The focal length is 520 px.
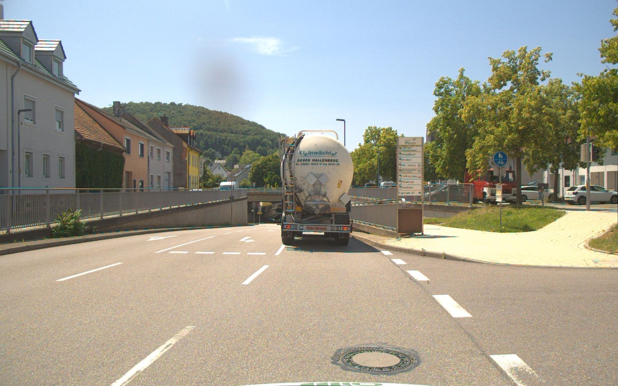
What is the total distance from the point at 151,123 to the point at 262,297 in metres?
75.1

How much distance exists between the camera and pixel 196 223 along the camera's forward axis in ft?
143

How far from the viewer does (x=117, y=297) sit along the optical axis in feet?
25.8

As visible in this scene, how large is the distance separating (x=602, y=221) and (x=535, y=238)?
4.89 meters

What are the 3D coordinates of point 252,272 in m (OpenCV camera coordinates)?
(-1.24, 1.59, 10.50)

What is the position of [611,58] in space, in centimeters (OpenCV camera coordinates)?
(920, -388, 1609)

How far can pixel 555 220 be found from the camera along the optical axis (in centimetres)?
2170

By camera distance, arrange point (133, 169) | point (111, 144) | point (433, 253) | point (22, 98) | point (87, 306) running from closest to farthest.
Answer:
1. point (87, 306)
2. point (433, 253)
3. point (22, 98)
4. point (111, 144)
5. point (133, 169)

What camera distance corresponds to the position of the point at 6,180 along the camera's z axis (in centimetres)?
2632

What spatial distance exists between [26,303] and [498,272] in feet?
27.2

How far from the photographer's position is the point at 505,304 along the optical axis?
7.11 meters

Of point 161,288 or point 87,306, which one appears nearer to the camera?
point 87,306

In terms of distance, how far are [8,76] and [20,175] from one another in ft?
15.8

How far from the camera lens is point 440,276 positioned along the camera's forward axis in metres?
9.86

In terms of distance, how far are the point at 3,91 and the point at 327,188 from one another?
18.8 m

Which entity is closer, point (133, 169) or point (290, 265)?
point (290, 265)

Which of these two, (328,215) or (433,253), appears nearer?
(433,253)

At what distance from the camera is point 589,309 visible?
6.68 meters

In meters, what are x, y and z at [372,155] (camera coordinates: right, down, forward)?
(7.56, -4.25, 67.45)

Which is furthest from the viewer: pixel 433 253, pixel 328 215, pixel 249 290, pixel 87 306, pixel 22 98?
pixel 22 98

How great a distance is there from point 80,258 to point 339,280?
758cm

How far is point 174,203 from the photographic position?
1436 inches

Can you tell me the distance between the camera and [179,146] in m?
78.4
